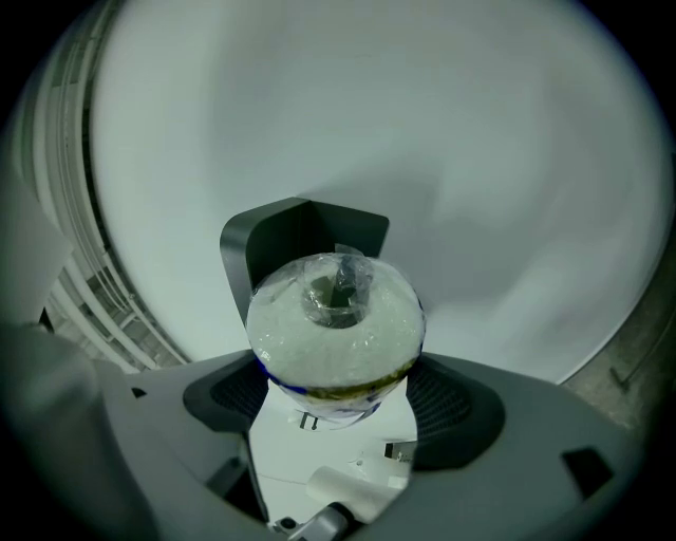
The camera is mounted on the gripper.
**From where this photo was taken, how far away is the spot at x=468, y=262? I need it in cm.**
12.8 cm

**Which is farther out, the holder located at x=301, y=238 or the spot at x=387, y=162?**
the holder located at x=301, y=238

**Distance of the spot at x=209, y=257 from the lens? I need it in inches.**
8.6 in

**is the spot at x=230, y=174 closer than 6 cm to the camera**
no

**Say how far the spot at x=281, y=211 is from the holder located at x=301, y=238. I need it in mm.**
45 mm

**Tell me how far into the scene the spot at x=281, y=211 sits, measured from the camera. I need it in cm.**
9.4 cm

